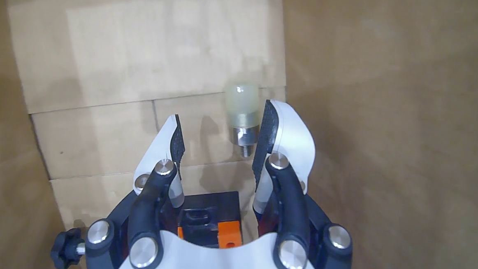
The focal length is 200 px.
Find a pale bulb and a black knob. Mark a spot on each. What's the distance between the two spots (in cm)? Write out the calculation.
Pale bulb: at (242, 112), depth ≈ 15.3 cm
Black knob: at (64, 245), depth ≈ 16.5 cm
Offset across the image ≈ 18.9 cm
Depth offset = 16.5 − 15.3 = 1.2 cm
Straight-line distance = √(offset across the image² + depth offset²) = √(18.9² + 1.2²) = 18.9 cm
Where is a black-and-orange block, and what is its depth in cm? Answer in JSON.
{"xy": [208, 217], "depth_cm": 16.6}
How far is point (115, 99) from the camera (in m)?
0.163
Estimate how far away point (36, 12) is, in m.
0.147
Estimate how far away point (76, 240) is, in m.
0.171
